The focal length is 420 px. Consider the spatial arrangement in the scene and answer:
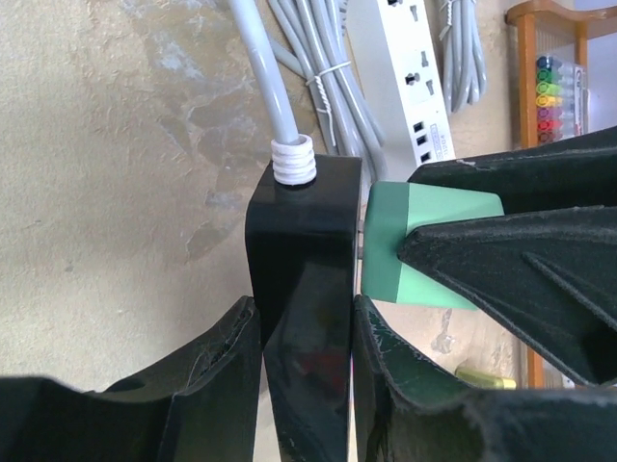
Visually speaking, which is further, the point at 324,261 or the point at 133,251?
the point at 133,251

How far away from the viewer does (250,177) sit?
23.4 cm

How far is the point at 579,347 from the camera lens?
0.436 feet

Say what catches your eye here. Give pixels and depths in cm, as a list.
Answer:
- green plug (393, 243): 13.2 cm
- white power strip (408, 77): 27.3 cm

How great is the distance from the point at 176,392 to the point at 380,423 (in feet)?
0.11

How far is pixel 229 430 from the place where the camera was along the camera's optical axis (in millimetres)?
91

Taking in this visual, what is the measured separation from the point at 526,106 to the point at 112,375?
0.43m

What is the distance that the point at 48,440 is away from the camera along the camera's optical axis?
4.0cm

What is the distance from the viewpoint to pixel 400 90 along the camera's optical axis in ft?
0.88

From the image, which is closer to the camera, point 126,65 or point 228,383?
point 228,383

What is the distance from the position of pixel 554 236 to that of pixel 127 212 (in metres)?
0.17

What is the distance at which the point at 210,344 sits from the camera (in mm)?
97

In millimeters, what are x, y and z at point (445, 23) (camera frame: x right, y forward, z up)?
(108, 319, 163)

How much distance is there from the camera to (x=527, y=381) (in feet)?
1.57

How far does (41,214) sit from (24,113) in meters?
0.04

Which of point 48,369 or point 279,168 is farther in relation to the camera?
point 48,369

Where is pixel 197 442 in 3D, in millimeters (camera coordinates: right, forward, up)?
(-19, 70, -36)

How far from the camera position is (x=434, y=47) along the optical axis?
0.34m
